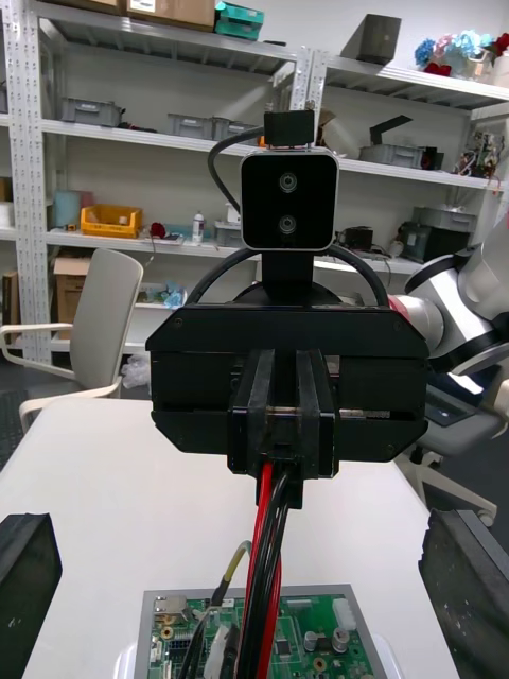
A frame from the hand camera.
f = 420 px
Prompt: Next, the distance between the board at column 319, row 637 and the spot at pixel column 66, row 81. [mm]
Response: about 2887 millimetres

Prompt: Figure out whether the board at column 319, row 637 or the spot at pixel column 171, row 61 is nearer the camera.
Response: the board at column 319, row 637

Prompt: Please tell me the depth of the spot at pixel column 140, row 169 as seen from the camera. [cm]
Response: about 259.5 centimetres

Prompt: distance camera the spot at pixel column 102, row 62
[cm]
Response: about 237.0 centimetres

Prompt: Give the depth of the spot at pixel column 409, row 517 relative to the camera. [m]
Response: about 0.701 metres

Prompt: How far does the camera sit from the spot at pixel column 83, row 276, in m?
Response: about 2.355 metres

